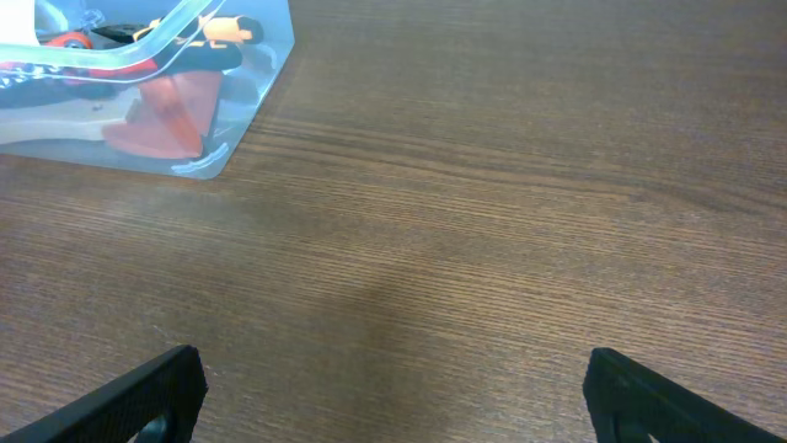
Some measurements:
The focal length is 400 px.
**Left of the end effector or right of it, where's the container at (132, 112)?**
left

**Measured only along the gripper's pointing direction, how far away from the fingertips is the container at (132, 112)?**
roughly 19.7 cm

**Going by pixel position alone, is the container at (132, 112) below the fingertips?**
no

